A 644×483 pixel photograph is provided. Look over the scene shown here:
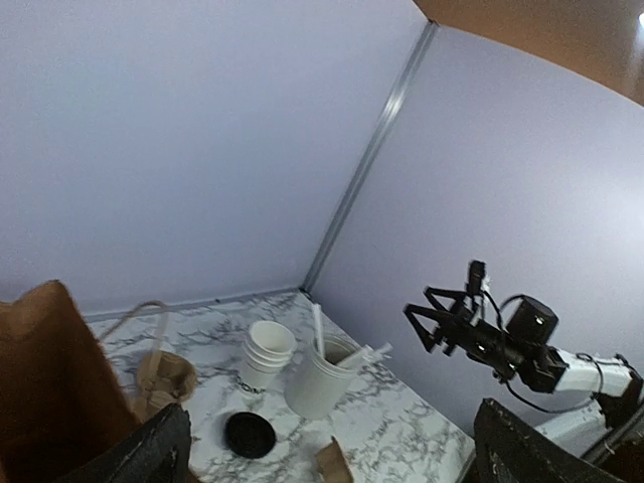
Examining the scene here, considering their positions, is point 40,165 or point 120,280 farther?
point 120,280

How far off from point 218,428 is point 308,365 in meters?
0.199

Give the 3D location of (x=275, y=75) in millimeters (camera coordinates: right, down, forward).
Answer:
(-113, -366, 654)

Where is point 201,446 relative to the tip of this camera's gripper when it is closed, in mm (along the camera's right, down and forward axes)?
(-209, 272, 373)

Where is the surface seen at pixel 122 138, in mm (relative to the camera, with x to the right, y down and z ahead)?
(-361, -192, 499)

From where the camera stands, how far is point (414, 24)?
2.749 ft

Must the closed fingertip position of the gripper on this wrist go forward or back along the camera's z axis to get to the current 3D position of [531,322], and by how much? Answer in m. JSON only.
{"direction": "forward", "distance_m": 0.329}

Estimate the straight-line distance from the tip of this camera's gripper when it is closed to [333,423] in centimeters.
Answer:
62.3

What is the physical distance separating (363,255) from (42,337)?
863 mm

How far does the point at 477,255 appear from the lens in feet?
2.624

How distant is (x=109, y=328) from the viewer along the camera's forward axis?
581 mm

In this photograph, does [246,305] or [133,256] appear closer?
[133,256]

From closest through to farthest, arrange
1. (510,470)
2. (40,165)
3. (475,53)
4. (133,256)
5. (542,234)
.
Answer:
(510,470), (40,165), (133,256), (542,234), (475,53)

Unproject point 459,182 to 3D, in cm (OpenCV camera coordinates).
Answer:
(33.7, -16.9, 82.2)

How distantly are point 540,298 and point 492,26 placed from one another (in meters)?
0.683

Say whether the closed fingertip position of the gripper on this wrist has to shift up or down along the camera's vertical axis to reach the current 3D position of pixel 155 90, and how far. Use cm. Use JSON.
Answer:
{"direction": "up", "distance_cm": 32.8}

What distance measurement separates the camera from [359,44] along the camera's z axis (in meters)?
0.755

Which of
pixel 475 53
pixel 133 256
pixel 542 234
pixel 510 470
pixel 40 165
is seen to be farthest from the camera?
pixel 475 53

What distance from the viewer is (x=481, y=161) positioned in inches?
30.79

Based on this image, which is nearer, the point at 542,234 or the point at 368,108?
the point at 542,234

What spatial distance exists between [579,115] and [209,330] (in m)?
1.014

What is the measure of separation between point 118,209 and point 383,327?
0.760m

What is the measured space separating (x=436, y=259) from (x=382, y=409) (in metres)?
0.406

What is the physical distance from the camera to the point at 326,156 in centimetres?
89.7

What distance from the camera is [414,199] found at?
903 mm

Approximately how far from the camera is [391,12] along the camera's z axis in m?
0.757

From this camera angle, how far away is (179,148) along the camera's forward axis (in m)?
0.595
